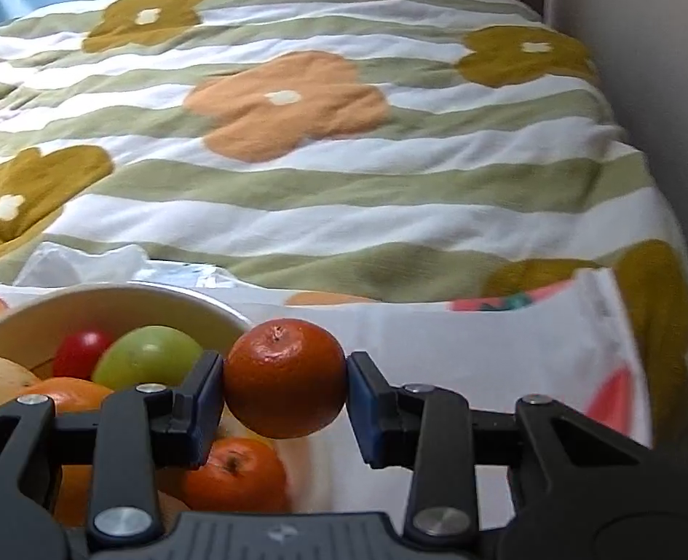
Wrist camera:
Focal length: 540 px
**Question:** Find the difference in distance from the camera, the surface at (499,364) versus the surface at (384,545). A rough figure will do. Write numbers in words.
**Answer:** Nineteen centimetres

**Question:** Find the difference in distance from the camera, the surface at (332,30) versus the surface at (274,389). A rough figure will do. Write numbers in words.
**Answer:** Seventy-two centimetres

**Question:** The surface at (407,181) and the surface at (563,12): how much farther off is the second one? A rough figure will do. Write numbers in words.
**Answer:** Forty-six centimetres

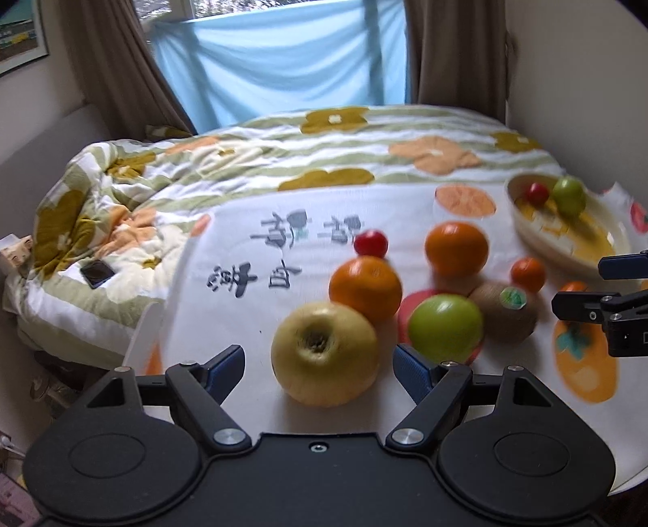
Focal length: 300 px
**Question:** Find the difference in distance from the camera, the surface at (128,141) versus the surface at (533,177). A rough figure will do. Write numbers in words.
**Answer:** Eighty-three centimetres

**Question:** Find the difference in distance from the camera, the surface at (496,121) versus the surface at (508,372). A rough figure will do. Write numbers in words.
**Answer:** Ninety-seven centimetres

